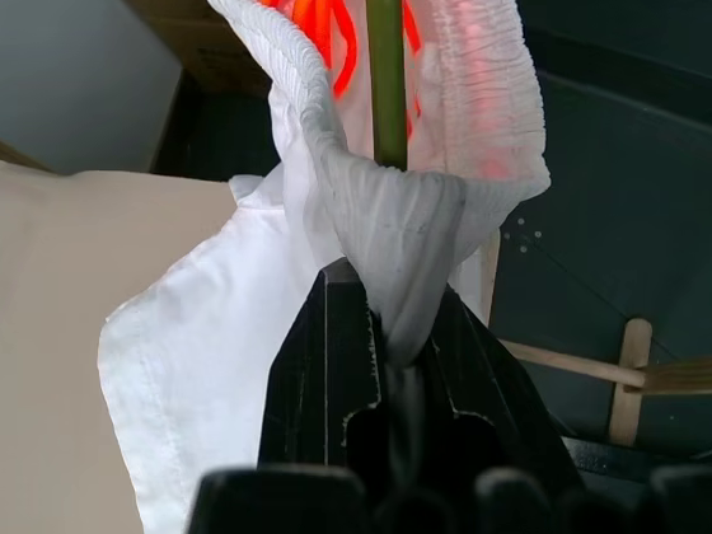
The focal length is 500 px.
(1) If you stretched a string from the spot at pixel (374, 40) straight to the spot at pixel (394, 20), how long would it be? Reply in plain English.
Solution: It comes to 0.004 meters.
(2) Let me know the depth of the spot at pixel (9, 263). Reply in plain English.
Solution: The camera is 0.365 meters from the spot at pixel (9, 263).
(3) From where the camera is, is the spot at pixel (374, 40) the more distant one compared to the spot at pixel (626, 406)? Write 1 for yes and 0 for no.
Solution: 0
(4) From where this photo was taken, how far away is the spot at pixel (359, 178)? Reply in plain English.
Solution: Roughly 0.066 meters.
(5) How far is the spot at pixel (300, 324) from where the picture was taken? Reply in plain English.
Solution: Maybe 0.071 meters.
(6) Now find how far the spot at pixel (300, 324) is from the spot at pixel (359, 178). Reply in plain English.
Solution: Looks like 0.022 meters.
